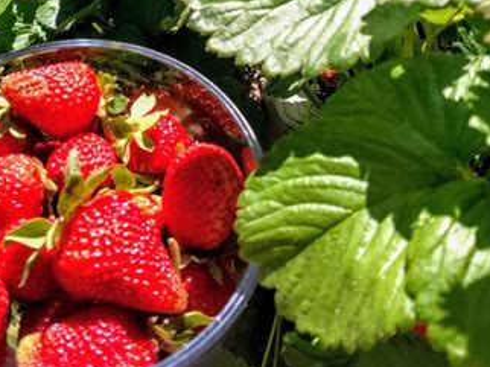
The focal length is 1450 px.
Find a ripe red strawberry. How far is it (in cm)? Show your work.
Pixel: (85, 349)
Endpoints: (17, 364), (152, 337)
Span in the image = sqrt((152 - 17)^2 + (364 - 337)^2) = 138 px
Physical span ≈ 3.8 cm
Depth = focal length * physical span / span in the image = 1450 * 3.8 / 138 = 39.9 cm
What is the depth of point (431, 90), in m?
0.387
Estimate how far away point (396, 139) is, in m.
0.382
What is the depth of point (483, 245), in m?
0.361
